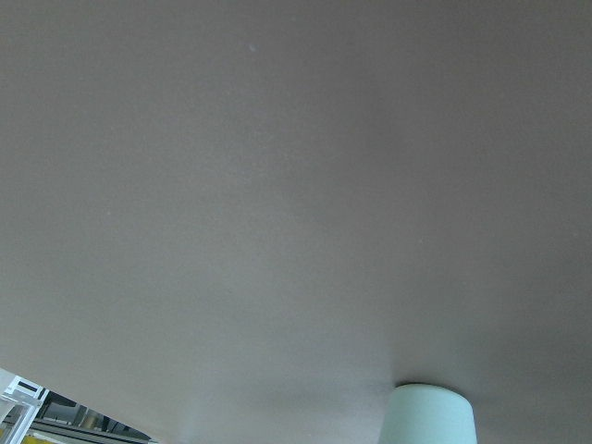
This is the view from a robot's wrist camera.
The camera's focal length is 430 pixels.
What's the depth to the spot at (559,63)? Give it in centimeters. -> Its depth is about 11.0 centimeters.
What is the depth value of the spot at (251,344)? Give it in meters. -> The camera is 0.326 meters from the spot at (251,344).
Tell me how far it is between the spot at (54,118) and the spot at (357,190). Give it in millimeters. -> About 124 millimeters.
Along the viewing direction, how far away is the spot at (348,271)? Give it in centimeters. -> Roughly 21.2 centimeters from the viewpoint.
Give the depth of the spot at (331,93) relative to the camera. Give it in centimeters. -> About 13.3 centimeters.
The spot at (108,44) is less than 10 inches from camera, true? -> Yep.
